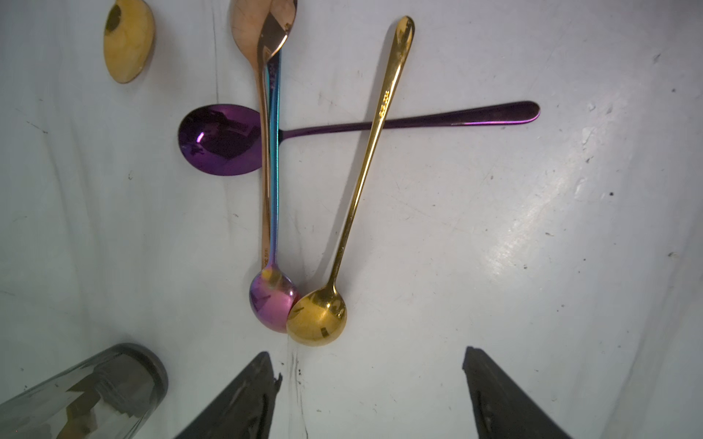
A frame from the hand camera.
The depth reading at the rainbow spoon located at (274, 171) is 0.151 m.
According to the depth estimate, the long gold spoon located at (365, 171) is 0.150 m from the camera.
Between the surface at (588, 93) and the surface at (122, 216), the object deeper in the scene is the surface at (122, 216).
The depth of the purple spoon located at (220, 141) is 0.143 m.
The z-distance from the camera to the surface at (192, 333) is 0.184 m.
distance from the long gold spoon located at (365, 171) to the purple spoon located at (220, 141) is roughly 0.086 m
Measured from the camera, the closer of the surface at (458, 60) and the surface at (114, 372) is the surface at (458, 60).
